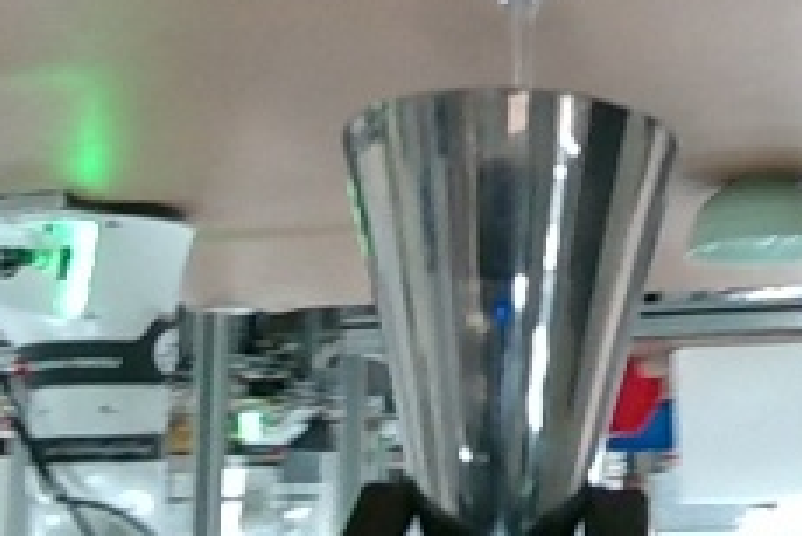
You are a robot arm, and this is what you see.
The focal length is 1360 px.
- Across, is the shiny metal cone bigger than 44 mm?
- No.
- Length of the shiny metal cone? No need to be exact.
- From one end to the other, the shiny metal cone is roughly 44 mm.
